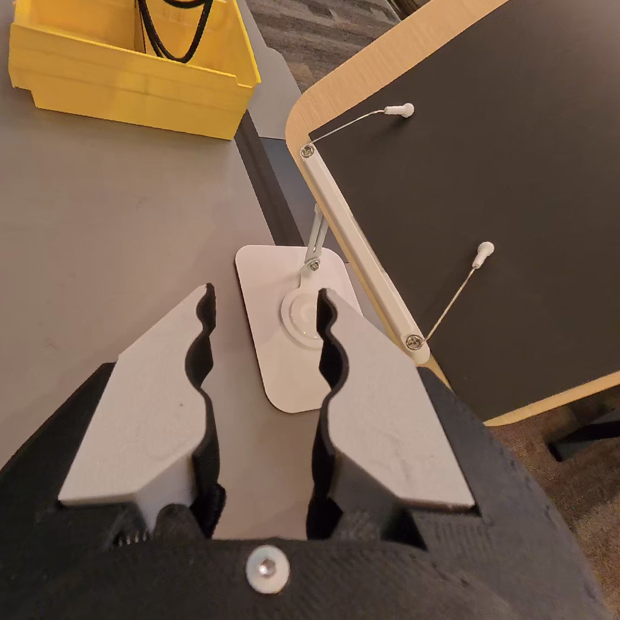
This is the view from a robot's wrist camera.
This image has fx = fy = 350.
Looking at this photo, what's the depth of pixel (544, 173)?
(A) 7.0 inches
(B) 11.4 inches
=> (B)
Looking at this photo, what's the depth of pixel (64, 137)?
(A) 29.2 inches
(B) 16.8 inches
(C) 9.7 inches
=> (B)
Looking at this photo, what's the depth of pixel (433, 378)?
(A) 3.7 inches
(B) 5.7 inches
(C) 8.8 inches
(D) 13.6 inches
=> (A)
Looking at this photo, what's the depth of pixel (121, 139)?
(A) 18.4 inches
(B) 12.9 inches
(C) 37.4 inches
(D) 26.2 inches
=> (A)
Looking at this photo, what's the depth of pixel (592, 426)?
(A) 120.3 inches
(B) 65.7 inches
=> (B)
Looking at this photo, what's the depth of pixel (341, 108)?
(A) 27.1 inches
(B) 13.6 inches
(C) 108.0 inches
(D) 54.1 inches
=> (B)
